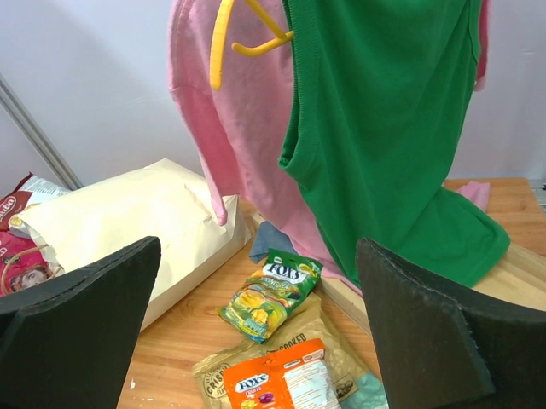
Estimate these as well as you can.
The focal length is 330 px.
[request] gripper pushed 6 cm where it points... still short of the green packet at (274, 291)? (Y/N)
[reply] Y.
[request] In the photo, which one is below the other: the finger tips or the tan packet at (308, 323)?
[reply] The tan packet at (308, 323).
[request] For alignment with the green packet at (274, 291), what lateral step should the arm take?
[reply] Right by 1.2 cm.
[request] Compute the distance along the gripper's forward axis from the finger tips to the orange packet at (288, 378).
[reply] 1.5 cm.
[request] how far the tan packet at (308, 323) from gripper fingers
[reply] 35.7 cm.
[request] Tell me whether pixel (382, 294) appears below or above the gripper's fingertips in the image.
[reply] Below.
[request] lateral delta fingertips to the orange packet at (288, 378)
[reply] Right by 2.9 cm.
